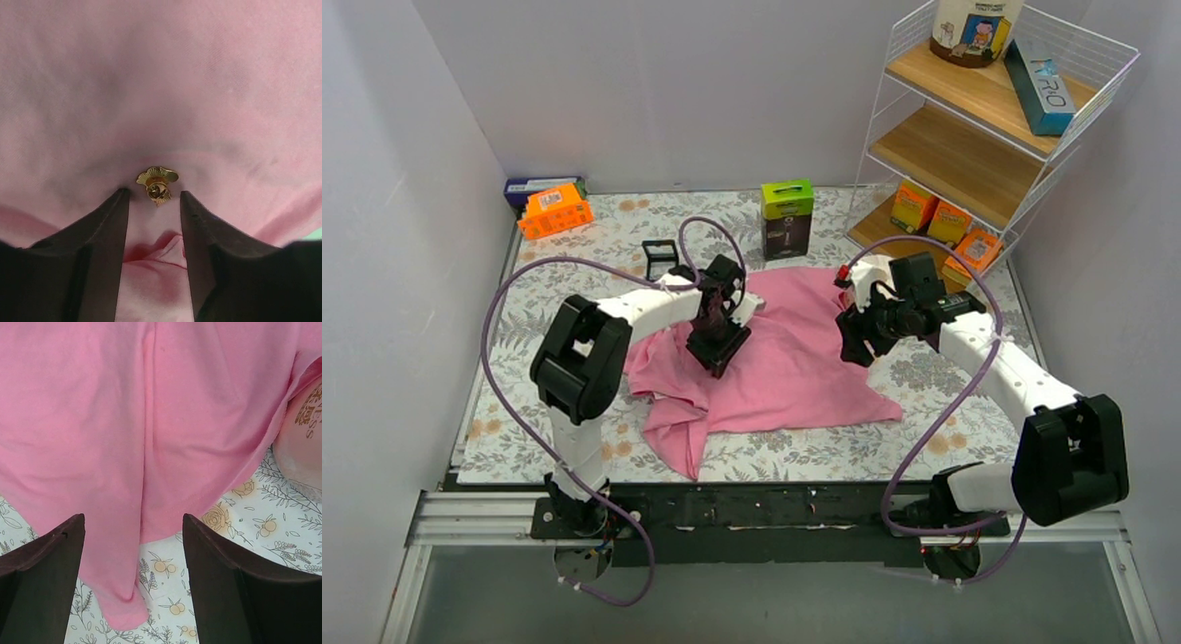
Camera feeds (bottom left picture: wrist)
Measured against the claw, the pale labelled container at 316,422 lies right.
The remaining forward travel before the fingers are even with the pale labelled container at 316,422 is 0.05 m.
